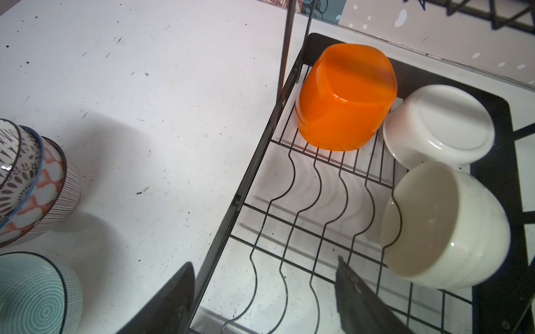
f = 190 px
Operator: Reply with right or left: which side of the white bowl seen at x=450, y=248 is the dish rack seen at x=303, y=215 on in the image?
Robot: left
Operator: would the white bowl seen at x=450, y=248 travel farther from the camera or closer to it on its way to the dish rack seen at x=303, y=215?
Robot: farther
